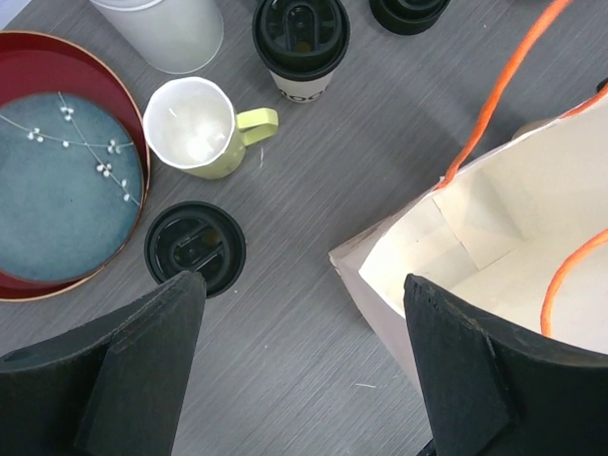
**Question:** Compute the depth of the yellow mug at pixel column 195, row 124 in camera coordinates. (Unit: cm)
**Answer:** 37.4 cm or so.

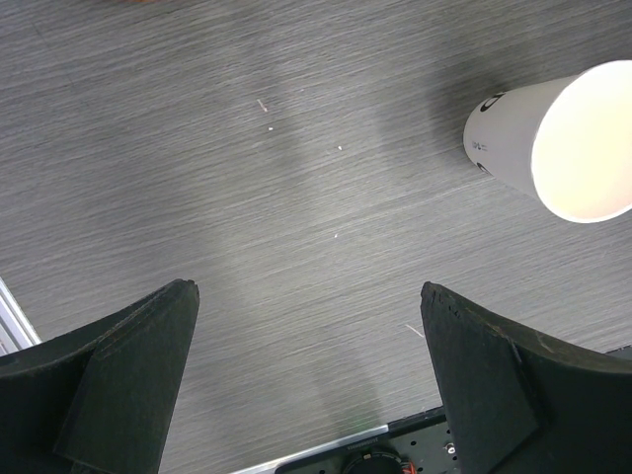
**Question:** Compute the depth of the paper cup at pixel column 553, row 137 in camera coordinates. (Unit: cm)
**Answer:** 21.0 cm or so.

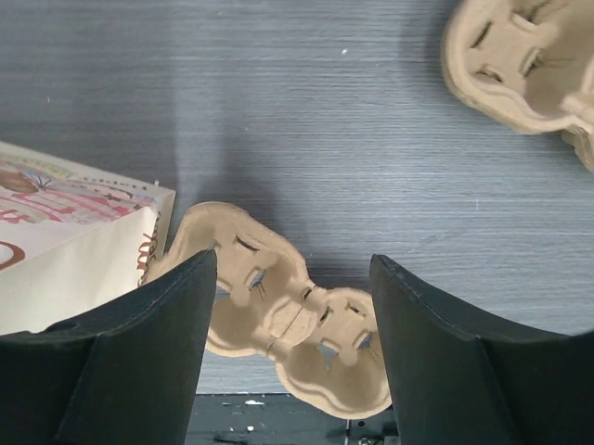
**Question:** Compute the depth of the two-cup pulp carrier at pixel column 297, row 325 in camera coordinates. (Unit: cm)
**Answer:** 26.5 cm or so.

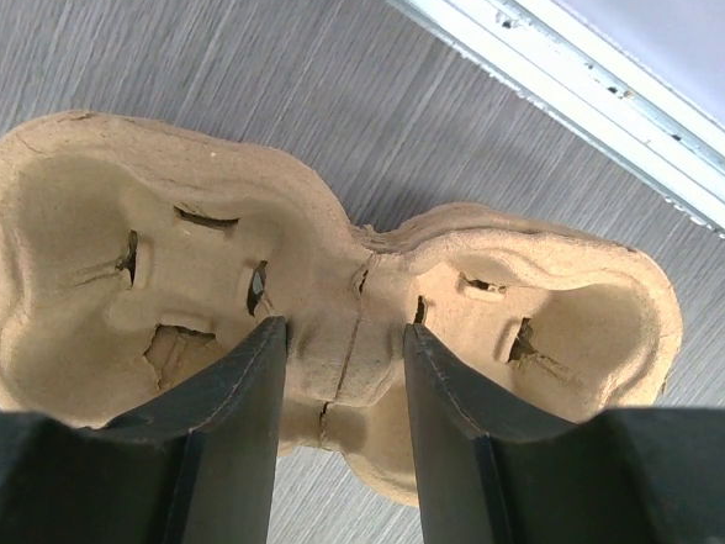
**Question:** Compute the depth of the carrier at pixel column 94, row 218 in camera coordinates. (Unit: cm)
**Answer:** 14.9 cm or so.

